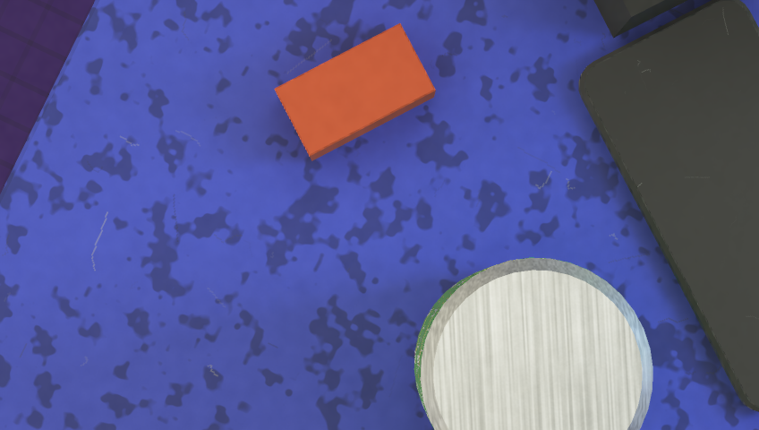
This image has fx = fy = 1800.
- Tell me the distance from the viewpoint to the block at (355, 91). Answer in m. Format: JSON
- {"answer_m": 0.661}
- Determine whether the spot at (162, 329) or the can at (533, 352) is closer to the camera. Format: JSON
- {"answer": "can at (533, 352)"}
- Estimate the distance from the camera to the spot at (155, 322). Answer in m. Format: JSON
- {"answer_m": 0.680}
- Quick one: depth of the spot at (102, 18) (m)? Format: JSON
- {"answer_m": 0.686}
